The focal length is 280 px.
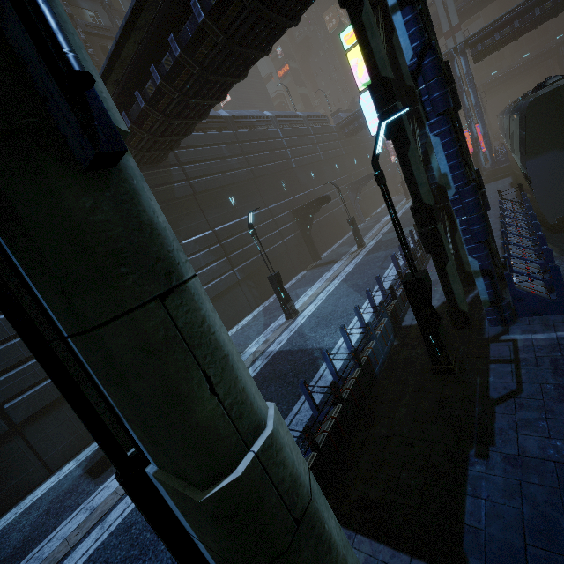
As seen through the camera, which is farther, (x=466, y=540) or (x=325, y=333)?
(x=325, y=333)

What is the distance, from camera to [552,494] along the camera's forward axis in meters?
3.82

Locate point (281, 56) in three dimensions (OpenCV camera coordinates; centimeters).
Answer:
(-10, -4958, 6209)

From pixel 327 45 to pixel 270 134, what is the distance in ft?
245

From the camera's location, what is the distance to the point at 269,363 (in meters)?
11.0

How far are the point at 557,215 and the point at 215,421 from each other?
15.5 m

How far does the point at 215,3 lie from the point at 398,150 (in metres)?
6.45

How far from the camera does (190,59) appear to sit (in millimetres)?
8945

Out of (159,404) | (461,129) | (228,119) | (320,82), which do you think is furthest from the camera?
(320,82)

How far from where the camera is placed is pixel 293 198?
81.5 feet

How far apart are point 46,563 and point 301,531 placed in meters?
8.81

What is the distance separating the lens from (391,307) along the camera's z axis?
30.0 feet

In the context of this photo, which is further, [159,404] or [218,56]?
[218,56]

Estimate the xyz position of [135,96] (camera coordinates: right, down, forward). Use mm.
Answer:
(-5650, -7143, 10859)

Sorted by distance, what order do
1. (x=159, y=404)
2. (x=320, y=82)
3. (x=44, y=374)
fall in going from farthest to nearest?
1. (x=320, y=82)
2. (x=44, y=374)
3. (x=159, y=404)

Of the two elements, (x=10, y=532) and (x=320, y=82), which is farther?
(x=320, y=82)

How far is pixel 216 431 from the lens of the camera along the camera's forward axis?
64.7 inches

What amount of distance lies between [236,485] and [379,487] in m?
4.48

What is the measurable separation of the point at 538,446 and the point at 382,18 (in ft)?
34.6

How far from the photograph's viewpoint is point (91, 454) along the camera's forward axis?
1053 cm

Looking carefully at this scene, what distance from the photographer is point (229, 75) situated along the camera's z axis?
10312 mm

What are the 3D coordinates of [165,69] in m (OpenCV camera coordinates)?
(-3.90, -7.10, 9.41)

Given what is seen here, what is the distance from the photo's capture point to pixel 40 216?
51.2 inches
